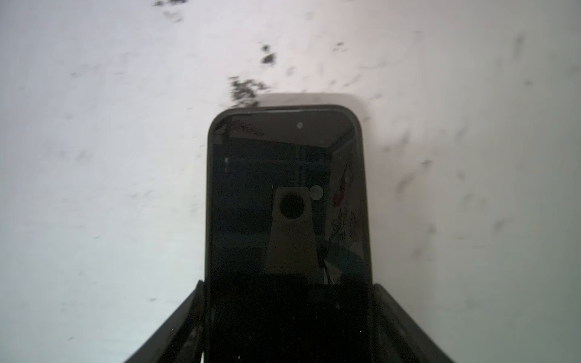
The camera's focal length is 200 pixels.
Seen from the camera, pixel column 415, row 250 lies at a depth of ninety-seven millimetres.
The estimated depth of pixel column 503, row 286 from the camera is ninety millimetres.
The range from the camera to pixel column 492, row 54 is one hundred one millimetres.
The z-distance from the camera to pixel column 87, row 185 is one hundred twenty-seven millimetres.
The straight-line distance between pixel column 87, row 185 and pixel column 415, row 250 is one hundred ninety-one millimetres.
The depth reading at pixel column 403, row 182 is one hundred one millimetres.
